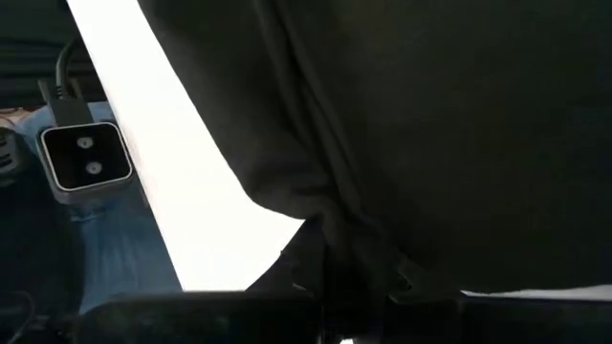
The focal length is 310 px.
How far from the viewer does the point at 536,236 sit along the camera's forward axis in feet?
0.271

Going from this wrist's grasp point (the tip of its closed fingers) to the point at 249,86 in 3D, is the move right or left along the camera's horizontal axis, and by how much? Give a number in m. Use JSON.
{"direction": "left", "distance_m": 0.036}

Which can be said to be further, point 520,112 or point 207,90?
point 207,90

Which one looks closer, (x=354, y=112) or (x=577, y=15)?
(x=577, y=15)

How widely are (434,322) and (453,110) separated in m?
0.063

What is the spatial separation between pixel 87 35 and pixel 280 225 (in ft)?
0.675

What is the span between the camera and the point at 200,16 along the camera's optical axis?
0.460 ft

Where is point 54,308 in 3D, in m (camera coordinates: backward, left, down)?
(-0.629, 0.522, 0.277)

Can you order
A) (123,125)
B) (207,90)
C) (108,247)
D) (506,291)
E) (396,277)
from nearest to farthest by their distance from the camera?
(396,277) → (506,291) → (207,90) → (123,125) → (108,247)

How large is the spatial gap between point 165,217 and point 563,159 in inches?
8.17

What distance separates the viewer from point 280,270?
0.066m

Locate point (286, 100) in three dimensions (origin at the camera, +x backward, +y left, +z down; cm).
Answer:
(-12.3, 0.8, -2.9)

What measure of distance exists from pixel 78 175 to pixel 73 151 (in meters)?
0.017

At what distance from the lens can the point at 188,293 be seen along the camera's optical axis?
3.6cm

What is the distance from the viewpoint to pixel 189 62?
0.495 ft

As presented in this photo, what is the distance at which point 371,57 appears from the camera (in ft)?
0.315

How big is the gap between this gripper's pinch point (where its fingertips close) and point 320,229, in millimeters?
20

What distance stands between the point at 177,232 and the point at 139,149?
6.2 cm

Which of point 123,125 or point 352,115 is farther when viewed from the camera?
point 123,125

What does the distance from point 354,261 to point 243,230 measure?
3.40 inches

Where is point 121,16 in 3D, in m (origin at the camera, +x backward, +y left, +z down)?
(-0.184, 0.112, -0.094)

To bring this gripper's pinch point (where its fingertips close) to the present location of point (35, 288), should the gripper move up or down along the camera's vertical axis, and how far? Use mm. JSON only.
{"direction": "down", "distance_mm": 209}

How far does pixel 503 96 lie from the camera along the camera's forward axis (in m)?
0.079

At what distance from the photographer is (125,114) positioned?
0.681ft

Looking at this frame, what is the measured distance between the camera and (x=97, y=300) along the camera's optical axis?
0.712 m

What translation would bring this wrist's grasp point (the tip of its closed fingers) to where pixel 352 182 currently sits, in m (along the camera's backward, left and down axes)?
(-0.002, -0.006, -0.015)

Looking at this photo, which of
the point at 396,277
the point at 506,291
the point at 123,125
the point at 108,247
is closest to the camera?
the point at 396,277
